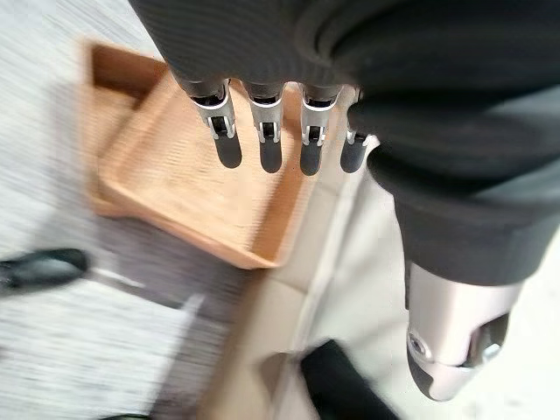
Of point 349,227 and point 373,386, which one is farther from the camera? point 349,227
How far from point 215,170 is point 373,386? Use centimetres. 43.5
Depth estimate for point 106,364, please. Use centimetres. 51.2
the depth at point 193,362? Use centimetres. 58.7
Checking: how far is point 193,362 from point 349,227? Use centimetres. 43.5
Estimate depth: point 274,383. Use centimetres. 40.9
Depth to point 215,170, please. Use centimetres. 52.7
